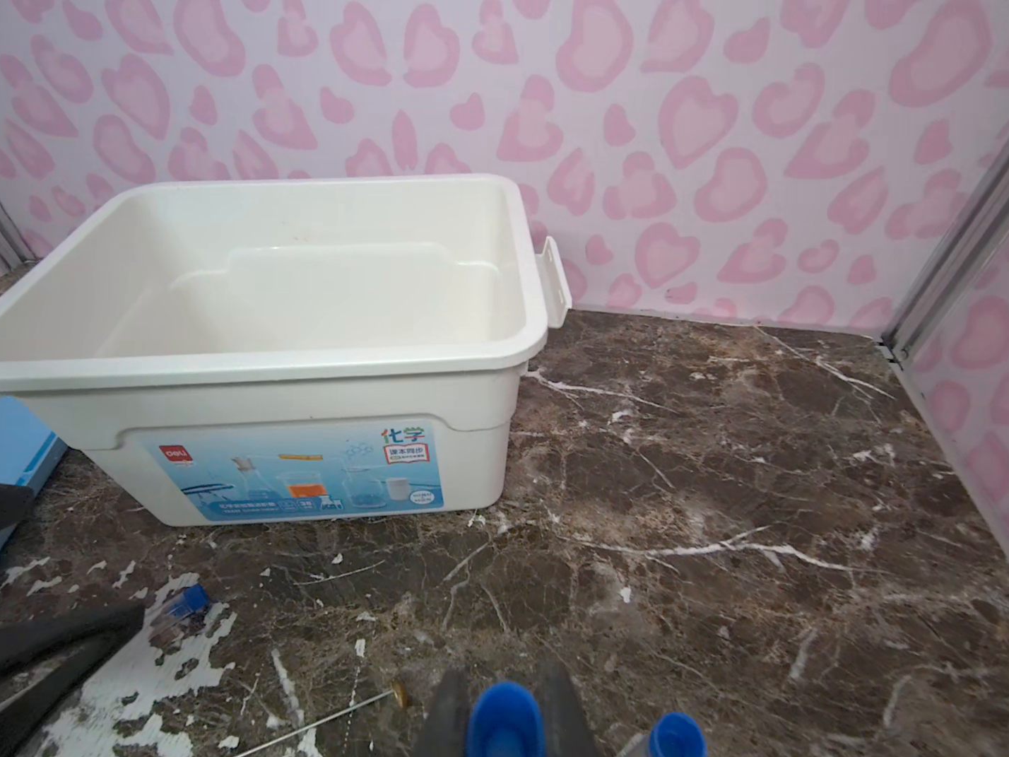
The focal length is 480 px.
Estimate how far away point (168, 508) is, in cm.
35.0
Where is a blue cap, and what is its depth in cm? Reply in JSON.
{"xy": [506, 755], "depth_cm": 8.1}
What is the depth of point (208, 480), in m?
0.325
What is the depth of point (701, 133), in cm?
47.8
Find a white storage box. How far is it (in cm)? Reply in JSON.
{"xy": [214, 340], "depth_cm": 45.8}
